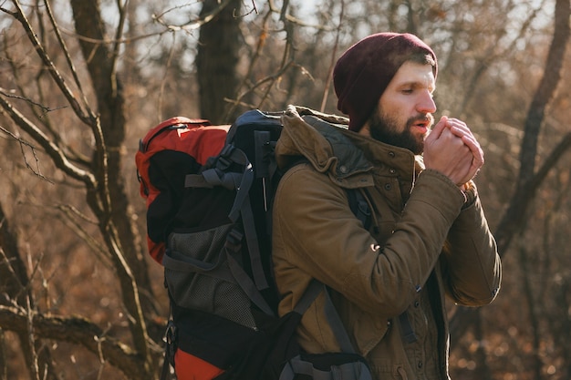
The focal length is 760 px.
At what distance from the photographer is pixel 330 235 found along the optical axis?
2248mm

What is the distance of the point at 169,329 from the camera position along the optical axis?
2.57 meters

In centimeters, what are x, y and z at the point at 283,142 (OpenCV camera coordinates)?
(-1, -15, 243)

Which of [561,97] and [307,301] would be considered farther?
[561,97]

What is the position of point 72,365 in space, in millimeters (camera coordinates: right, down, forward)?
(-2088, 1726, 7402)

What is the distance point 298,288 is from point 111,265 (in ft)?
8.14

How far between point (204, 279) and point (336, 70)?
0.90m

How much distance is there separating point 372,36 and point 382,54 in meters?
0.11

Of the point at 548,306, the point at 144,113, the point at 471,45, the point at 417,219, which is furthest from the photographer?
the point at 144,113

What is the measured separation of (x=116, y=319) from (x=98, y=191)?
5.49 metres

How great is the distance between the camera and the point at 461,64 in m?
8.38

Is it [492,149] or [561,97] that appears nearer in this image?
[492,149]

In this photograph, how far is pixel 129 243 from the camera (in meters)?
4.39

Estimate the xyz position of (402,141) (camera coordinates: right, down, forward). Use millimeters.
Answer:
(399, -164, 2568)

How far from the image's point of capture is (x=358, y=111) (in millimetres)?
2619

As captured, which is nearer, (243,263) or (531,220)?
(243,263)

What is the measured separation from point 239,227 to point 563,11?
283cm

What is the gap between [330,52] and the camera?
23.3ft

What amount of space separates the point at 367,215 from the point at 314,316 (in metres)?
0.36

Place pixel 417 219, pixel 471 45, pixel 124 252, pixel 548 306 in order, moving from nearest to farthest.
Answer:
pixel 417 219 < pixel 124 252 < pixel 471 45 < pixel 548 306

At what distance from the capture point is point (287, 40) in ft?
12.3

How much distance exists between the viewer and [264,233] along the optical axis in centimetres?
245

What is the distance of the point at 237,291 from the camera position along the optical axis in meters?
2.42
